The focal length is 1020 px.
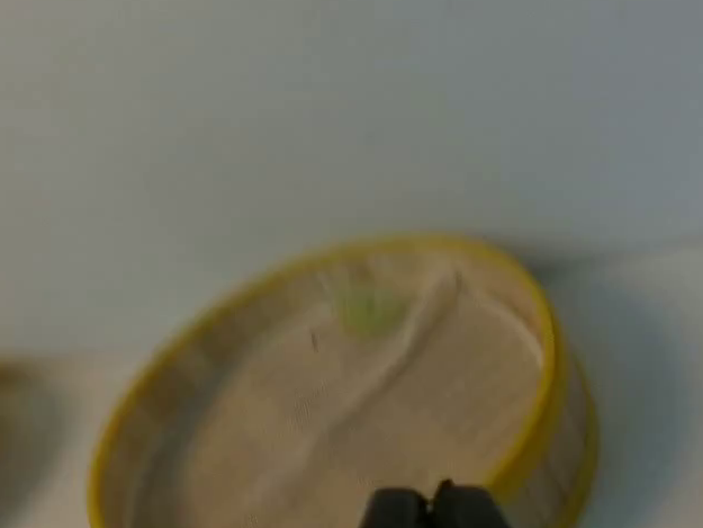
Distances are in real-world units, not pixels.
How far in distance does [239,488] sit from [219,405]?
7.2 centimetres

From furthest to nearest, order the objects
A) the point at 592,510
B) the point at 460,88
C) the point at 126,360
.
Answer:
1. the point at 126,360
2. the point at 460,88
3. the point at 592,510

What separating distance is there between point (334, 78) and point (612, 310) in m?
0.203

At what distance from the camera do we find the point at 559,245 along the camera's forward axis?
0.619m

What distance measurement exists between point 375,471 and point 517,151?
7.81 inches

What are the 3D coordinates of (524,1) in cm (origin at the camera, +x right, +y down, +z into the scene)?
(8.5, -12.9, 50.5)

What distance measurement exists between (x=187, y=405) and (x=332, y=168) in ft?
0.540

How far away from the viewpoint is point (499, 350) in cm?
53.5

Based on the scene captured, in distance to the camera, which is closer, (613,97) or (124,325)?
(613,97)

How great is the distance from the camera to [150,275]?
709mm

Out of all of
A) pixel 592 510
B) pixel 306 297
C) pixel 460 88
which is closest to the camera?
pixel 592 510

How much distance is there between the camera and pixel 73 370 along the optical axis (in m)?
0.736

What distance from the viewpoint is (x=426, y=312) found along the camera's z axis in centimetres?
58.1

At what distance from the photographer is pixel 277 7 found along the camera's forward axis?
0.532 meters

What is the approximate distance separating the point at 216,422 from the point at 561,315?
20.9cm

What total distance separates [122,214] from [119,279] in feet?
0.215

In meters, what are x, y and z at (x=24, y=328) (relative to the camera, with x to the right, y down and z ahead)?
(-0.246, 0.049, 0.782)

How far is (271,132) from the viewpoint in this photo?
594 mm

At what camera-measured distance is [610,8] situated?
50.0cm

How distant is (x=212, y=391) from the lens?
60.9 centimetres

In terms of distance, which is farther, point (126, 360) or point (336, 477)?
point (126, 360)

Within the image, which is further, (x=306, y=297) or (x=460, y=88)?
(x=306, y=297)

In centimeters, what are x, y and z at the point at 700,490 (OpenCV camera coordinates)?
(16.1, 10.4, 46.2)
